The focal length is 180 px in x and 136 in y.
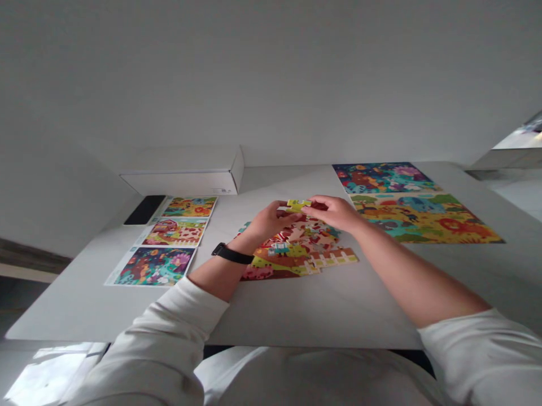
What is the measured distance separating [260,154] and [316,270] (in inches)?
23.73

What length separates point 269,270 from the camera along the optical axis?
0.401 m

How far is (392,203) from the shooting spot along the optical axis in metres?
0.566

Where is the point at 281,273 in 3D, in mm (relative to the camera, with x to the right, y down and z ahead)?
(24, 211, 393)

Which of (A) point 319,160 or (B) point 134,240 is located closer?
(B) point 134,240

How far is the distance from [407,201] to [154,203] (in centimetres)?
81.9

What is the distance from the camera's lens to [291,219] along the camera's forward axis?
396 mm

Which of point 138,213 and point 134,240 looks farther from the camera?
point 138,213

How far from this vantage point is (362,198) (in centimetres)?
59.1

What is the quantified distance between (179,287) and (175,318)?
0.180 feet

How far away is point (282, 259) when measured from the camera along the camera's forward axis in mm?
419

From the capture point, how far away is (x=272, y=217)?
37.7 cm

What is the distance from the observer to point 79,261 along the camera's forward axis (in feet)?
1.476

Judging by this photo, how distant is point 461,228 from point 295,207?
0.480 m

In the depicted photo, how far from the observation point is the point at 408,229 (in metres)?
0.489

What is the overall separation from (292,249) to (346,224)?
0.163m

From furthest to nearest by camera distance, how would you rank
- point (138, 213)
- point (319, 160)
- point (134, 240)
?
point (319, 160) → point (138, 213) → point (134, 240)

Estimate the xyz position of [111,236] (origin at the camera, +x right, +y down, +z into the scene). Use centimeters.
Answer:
(-46.6, 12.8, 50.2)

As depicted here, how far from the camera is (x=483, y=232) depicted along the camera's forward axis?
19.36 inches

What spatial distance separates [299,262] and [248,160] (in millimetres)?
571

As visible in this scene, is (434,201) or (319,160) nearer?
(434,201)

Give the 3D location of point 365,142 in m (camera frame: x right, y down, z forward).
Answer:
(0.400, -0.337, 0.774)

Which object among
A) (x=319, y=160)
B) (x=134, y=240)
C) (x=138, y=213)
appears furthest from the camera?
(x=319, y=160)
